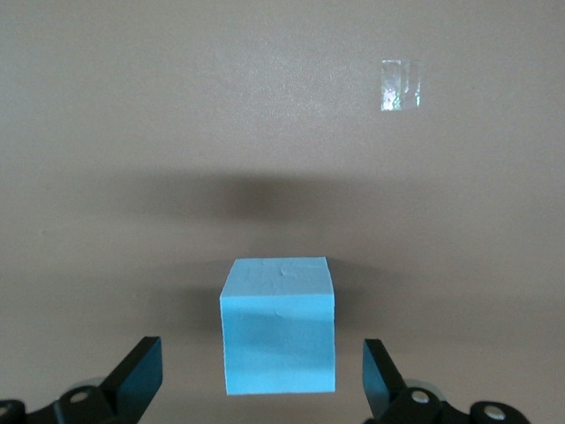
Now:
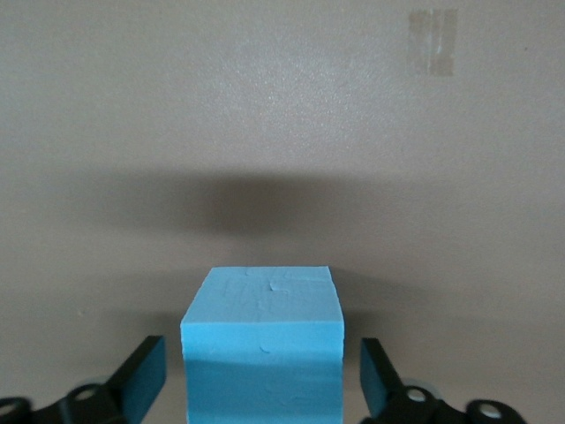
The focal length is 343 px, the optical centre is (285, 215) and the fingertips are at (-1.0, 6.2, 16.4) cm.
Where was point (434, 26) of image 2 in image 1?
[402, 72]
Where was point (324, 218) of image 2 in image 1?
[322, 217]
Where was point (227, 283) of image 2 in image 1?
[248, 270]
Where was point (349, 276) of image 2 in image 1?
[342, 264]
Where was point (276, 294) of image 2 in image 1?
[286, 277]
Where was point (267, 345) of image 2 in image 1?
[280, 311]
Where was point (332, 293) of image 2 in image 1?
[327, 276]
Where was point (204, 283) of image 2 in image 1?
[231, 270]
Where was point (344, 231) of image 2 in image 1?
[338, 227]
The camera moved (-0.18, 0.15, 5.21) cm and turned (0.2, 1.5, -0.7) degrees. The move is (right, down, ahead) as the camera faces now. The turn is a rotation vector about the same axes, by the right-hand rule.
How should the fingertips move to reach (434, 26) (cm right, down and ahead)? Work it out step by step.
In image 1: (402, 72)
Lens distortion: small
Corrected for the turn = (402, 72) rotated by (-0.2, -1.5, 0.7) degrees = (394, 76)
Parallax in y = 76 - 26 = 50 px
Pixels from centre = 76 - 215 = -139 px
Depth = (focal length · move down - pixels from centre · move ahead) / parallax = (343 · 0.15 - (-139) · 5.21) / 50 = (51.45 - (-724.19)) / 50 = 775.64 / 50 = 15.5 cm
Right of the camera ≈ 6.8 cm
Down from the camera ≈ -8.7 cm
From the fingertips = (right, down, depth) - fingertips = (6.8, -8.7, 15.5) - (-1.0, 6.2, 16.4) = (7.8, -14.9, -0.9) cm
Is that point where the fingertips would close? no
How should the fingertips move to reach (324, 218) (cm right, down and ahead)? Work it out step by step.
In image 1: (322, 217)
Lens distortion: small, but the point shifts too little to triangulate reliably
Depth by eye ≈ 17.3 cm
Right of the camera = (x - centre x) · depth / focal length = (324 - 285) · 17.3 / 343 = 2.0 cm
Down from the camera = (y - centre y) · depth / focal length = (218 - 215) · 17.3 / 343 = 0.2 cm
From the fingertips = (right, down, depth) - fingertips = (2.0, 0.2, 17.3) - (-1.0, 6.2, 16.4) = (3.0, -6.0, 0.9) cm
Is that point where the fingertips would close? no
